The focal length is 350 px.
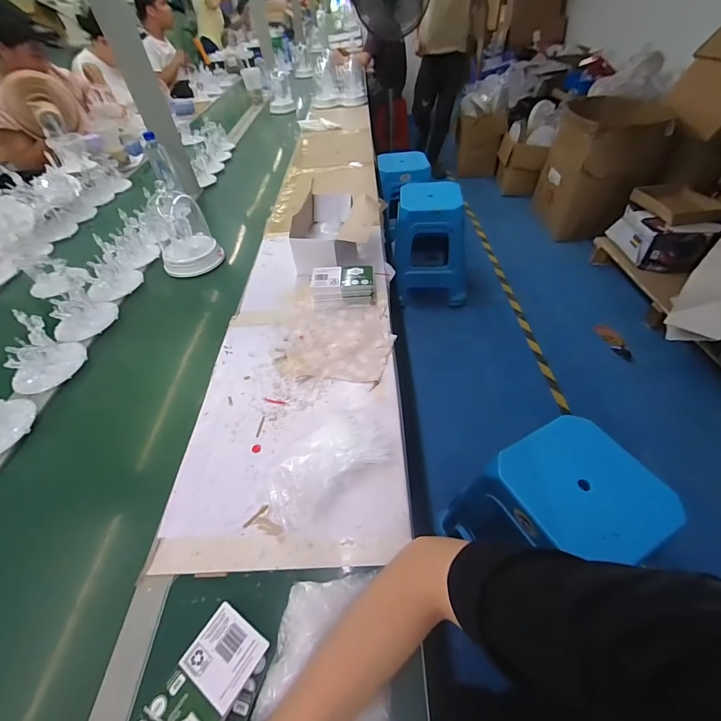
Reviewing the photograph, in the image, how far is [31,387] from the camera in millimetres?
646

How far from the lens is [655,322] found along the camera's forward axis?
1688 millimetres

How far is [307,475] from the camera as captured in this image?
18.10 inches

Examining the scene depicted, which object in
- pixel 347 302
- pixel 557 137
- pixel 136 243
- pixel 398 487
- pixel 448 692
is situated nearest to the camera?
pixel 448 692

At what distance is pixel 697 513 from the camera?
1.472 metres

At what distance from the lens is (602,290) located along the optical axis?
2013mm

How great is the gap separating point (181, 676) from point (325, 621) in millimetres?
150

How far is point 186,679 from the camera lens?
346 mm

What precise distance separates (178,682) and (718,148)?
2826mm

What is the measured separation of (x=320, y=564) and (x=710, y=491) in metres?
1.823

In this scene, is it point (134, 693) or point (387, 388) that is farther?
point (387, 388)

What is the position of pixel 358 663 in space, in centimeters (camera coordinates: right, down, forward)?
(-0.2, 27.8, 31.8)

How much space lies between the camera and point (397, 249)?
178.5 cm

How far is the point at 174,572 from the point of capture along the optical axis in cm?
42.6

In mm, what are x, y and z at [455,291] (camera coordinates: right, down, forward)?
(492, -358, 1796)

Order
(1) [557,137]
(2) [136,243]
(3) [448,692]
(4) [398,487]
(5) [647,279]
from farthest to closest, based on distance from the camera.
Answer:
(1) [557,137] > (5) [647,279] > (2) [136,243] > (4) [398,487] > (3) [448,692]

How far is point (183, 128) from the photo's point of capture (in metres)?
1.715

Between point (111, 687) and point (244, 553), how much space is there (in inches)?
6.66

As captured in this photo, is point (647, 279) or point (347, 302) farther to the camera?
point (647, 279)

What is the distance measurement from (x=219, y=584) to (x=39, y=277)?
2.998 feet

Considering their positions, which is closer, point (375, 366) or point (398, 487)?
point (398, 487)

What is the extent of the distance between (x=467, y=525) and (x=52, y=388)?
3.294ft

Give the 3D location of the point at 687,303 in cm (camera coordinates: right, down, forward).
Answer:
(126.3, -22.2, 134.1)
